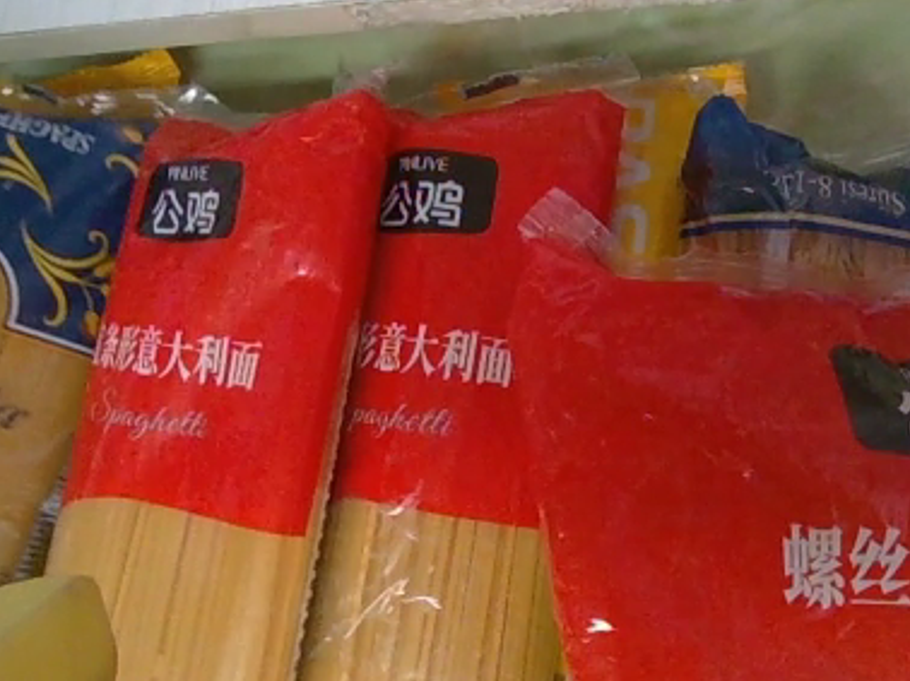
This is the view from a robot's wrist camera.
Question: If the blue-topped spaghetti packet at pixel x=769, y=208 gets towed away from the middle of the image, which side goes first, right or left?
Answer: right

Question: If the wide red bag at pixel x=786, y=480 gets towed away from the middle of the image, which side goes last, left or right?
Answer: left

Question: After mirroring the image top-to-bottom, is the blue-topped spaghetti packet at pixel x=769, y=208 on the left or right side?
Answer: right

